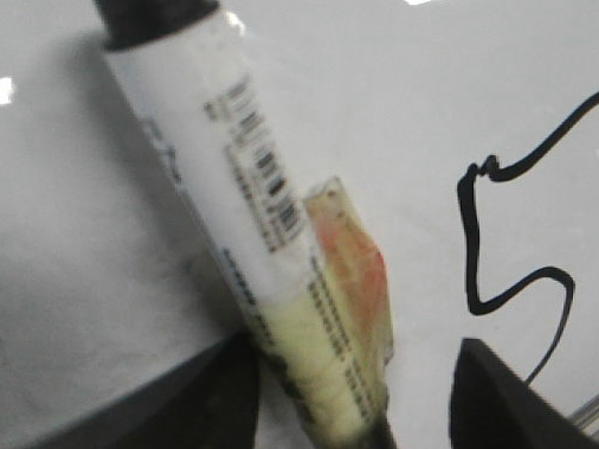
Q: Of the left or right border of the picture, which does the glossy white whiteboard seen at column 391, row 92 sit nearer to? Answer in JSON.
A: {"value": "right"}
Q: Would a small pan to the right move the glossy white whiteboard seen at column 391, row 92 closer to the edge of the picture? Answer in JSON.
A: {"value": "no"}
